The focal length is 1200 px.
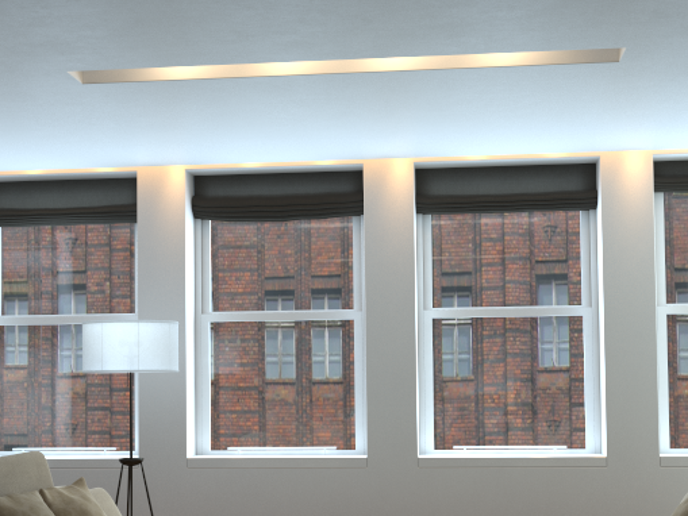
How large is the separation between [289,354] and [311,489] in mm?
1145

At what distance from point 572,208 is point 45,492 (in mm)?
5340

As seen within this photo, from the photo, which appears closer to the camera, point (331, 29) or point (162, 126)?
point (331, 29)

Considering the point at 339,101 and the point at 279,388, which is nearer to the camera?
the point at 339,101

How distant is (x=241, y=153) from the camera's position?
9.05 metres

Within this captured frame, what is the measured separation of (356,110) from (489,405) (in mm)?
3093

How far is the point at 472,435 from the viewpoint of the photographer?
9.61 m

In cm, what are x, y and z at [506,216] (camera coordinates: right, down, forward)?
(132, -33, 980)

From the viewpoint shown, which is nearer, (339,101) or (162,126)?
(339,101)

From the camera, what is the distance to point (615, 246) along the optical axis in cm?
932

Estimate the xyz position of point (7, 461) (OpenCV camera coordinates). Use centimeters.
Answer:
(-159, 96, 557)

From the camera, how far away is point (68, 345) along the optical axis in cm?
1001

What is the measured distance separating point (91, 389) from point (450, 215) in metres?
3.32

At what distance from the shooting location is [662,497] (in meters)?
9.10

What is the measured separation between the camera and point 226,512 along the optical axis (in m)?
9.40

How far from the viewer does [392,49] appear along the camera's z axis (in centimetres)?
627

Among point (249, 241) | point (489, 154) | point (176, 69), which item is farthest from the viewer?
point (249, 241)

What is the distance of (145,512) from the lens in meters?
9.47

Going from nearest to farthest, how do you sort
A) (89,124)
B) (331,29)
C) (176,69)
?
1. (331,29)
2. (176,69)
3. (89,124)

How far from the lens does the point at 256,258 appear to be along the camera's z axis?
32.7ft

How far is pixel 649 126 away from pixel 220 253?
144 inches

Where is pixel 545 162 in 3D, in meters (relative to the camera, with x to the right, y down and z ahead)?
(1.60, -0.75, 9.64)

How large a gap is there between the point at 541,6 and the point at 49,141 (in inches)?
164
